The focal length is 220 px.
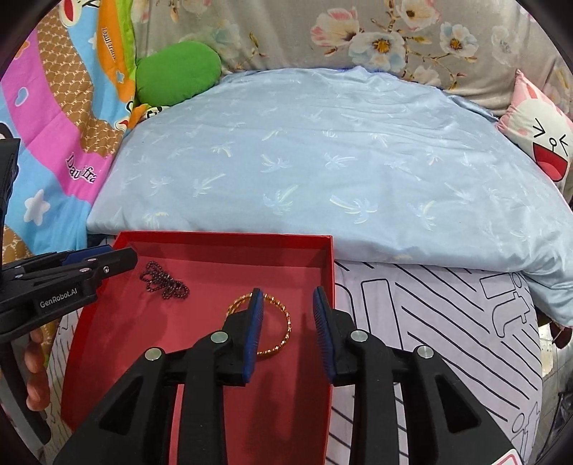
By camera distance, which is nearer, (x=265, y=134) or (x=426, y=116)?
(x=265, y=134)

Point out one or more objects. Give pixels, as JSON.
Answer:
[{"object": "gold bangle", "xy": [277, 323]}]

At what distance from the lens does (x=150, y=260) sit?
235mm

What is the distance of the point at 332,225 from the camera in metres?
0.208

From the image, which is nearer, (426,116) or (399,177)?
(399,177)

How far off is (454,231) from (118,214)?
42.3cm

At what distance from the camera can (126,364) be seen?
6.17 inches

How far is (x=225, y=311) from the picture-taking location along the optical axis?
7.71 inches

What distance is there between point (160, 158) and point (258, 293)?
0.341 meters

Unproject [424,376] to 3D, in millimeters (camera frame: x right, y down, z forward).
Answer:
(45, 45, 52)

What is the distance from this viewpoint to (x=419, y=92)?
1.729 ft

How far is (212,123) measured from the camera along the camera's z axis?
15.56 inches

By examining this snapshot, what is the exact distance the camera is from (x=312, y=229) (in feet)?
0.681

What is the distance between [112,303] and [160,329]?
0.253 ft

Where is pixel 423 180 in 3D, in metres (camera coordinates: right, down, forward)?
(0.179, -0.080, 0.246)

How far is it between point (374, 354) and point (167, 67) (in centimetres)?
91.3

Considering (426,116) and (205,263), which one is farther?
(426,116)

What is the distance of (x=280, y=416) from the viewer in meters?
0.133
